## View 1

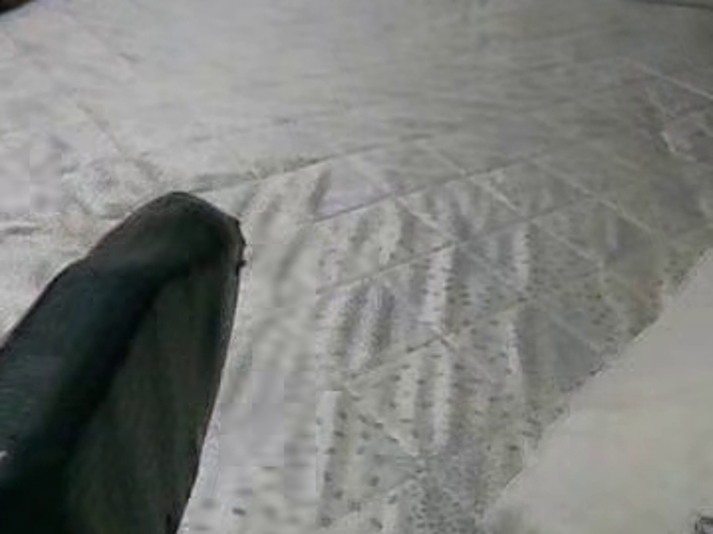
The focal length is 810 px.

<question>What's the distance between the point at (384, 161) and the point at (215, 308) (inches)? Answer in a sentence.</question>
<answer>The distance of the point at (384, 161) from the point at (215, 308) is about 30.7 inches.</answer>
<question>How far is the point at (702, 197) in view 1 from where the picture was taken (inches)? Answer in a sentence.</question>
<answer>From the lens, the point at (702, 197) in view 1 is about 33.0 inches away.</answer>
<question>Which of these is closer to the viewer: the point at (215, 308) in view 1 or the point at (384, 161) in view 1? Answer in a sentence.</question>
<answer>Comparing the point at (215, 308) in view 1 and the point at (384, 161) in view 1, the smaller distance from the camera belongs to the point at (215, 308) in view 1.</answer>
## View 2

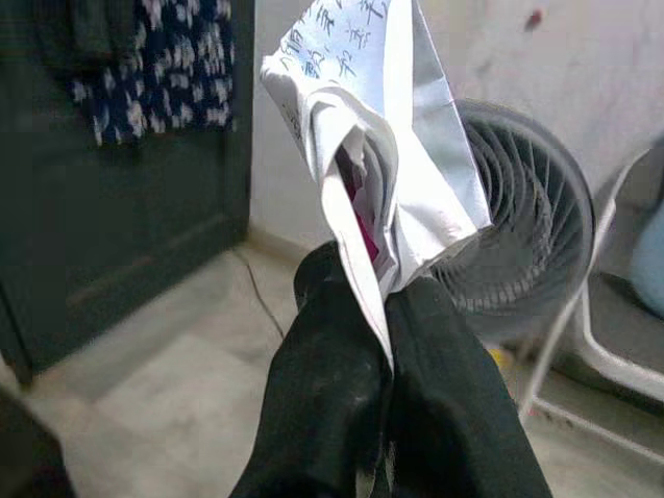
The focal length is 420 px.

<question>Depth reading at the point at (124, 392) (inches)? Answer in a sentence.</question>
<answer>The distance from the camera to the point at (124, 392) is 37.4 inches.</answer>
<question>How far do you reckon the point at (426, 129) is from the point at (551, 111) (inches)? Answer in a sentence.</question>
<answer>A string stretched from the point at (426, 129) to the point at (551, 111) would measure 40.0 inches.</answer>
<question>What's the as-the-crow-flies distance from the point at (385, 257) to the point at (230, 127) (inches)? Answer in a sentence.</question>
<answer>Between the point at (385, 257) and the point at (230, 127), the distance is 42.7 inches.</answer>
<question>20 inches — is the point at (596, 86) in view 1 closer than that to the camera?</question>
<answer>No</answer>
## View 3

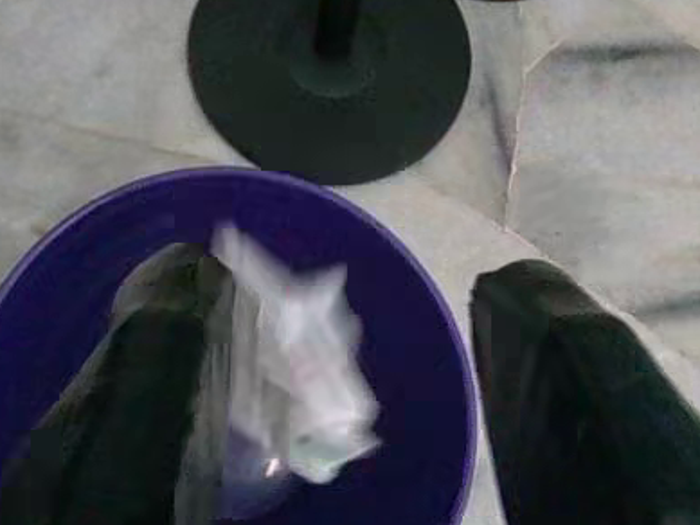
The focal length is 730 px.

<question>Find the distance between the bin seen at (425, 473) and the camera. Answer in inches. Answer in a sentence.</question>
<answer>The distance between the camera and the bin seen at (425, 473) comes out to 16.9 inches.</answer>
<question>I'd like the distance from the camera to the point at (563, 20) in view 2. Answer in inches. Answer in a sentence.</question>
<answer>The point at (563, 20) in view 2 lies at roughly 34.3 inches from the camera.</answer>
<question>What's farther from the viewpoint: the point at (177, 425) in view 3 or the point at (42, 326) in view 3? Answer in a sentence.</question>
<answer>Seen from the camera, of the point at (177, 425) in view 3 and the point at (42, 326) in view 3 the further one is the point at (42, 326) in view 3.</answer>
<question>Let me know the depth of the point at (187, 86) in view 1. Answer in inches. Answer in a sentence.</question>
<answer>Measured from the camera, the point at (187, 86) in view 1 is 38.6 inches away.</answer>
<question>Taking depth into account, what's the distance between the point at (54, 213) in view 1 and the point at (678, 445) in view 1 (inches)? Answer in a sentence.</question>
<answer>Taking depth into account, the point at (54, 213) in view 1 and the point at (678, 445) in view 1 are 22.7 inches apart.</answer>
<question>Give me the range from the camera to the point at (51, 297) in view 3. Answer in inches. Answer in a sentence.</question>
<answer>The z-distance from the camera to the point at (51, 297) in view 3 is 15.5 inches.</answer>
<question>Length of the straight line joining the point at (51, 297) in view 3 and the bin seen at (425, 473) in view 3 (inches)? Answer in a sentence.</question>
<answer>A string stretched from the point at (51, 297) in view 3 to the bin seen at (425, 473) in view 3 would measure 9.3 inches.</answer>
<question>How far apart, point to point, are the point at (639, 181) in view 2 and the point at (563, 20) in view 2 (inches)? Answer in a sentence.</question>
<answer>The distance of the point at (639, 181) in view 2 from the point at (563, 20) in view 2 is about 14.5 inches.</answer>
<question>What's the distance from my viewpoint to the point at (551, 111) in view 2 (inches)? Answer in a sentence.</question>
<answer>In camera coordinates, the point at (551, 111) in view 2 has a depth of 37.3 inches.</answer>
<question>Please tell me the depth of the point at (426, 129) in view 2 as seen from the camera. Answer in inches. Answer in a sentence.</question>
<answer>The distance between the camera and the point at (426, 129) in view 2 comes out to 3.7 inches.</answer>
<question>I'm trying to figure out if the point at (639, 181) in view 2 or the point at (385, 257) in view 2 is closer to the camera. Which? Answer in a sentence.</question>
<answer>In the comparison between the point at (639, 181) in view 2 and the point at (385, 257) in view 2, the closer to the camera is the point at (385, 257) in view 2.</answer>
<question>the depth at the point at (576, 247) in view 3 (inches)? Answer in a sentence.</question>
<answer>By my estimate, the point at (576, 247) in view 3 is 29.3 inches from the camera.</answer>
